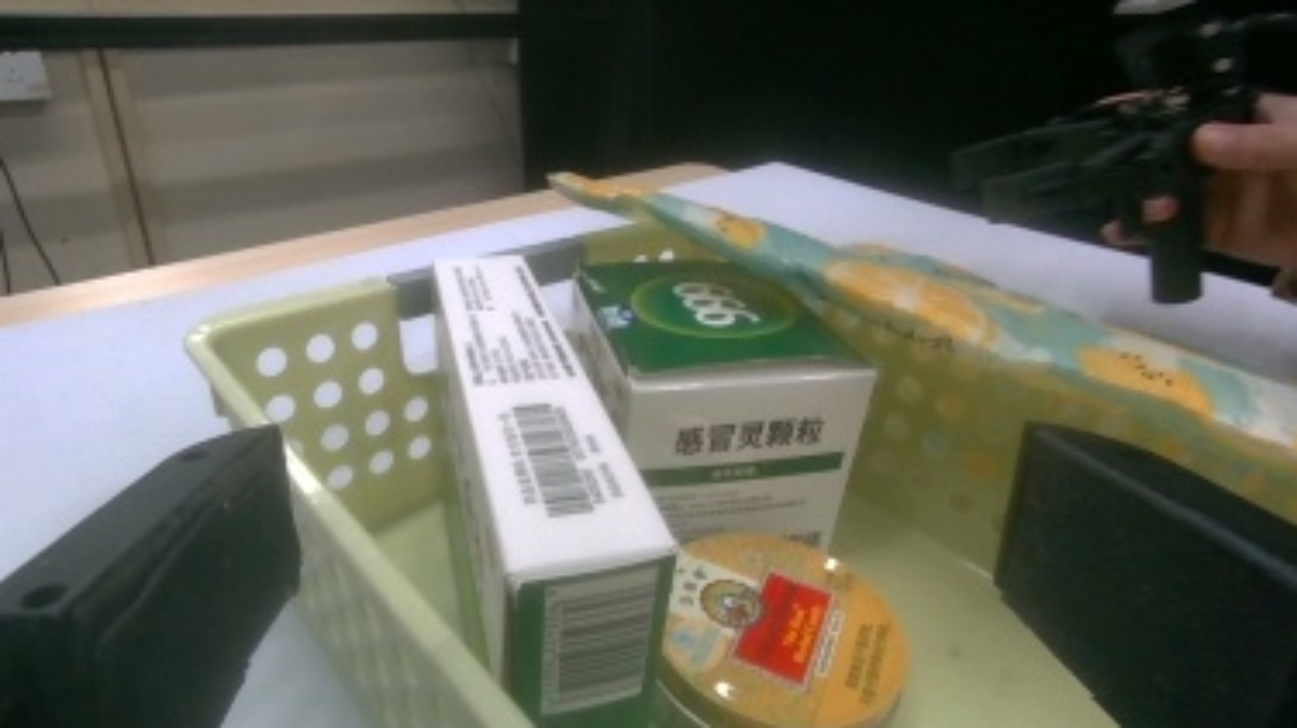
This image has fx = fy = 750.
### How far into the scene is the red label located at <774, 657>, counting from the camera, in millimetres?
194 millimeters

### How wide does the red label located at <774, 657> measure, in millimetres?
17 millimeters

### What distance separates the orange-print cloth located at <960, 326> from the camera, in millimetres?
204 millimeters

### Nearer to camera: the barcode located at <557, 491>, or the pale green perforated basket located at <308, 357>?
the barcode

### Determine the distance from the pale green perforated basket located at <308, 357> to the red label located at <774, 657>. [millimetres]
159 millimeters

